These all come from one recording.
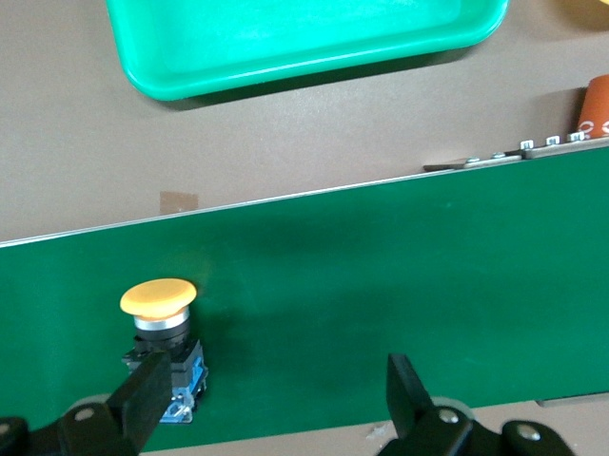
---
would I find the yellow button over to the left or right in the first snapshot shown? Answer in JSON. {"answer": "left"}
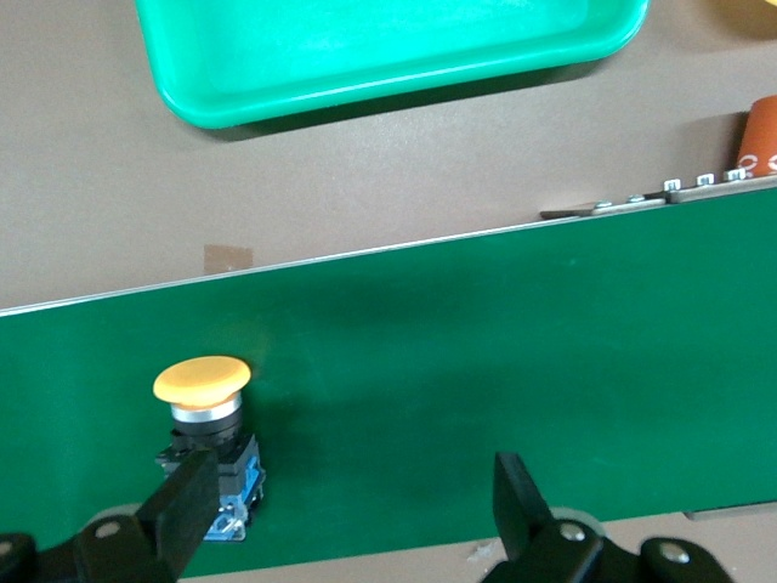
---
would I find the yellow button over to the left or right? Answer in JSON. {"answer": "left"}
